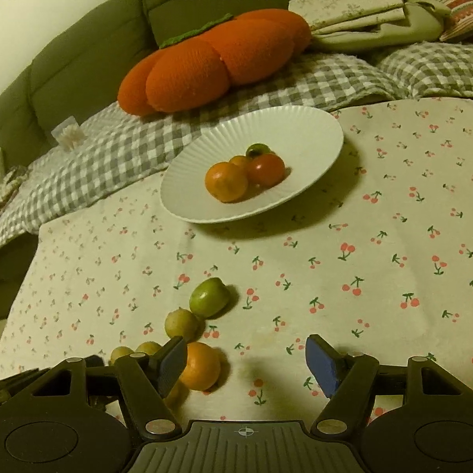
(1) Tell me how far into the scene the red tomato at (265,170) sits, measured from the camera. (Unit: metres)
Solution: about 0.286m
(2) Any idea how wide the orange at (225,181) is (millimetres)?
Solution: about 43mm
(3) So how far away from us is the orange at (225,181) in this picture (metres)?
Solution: about 0.273m
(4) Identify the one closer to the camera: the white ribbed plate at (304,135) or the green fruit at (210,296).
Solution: the green fruit
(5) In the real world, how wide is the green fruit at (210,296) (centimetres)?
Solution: about 3.5cm
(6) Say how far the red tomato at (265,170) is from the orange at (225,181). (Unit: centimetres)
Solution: about 4.4cm
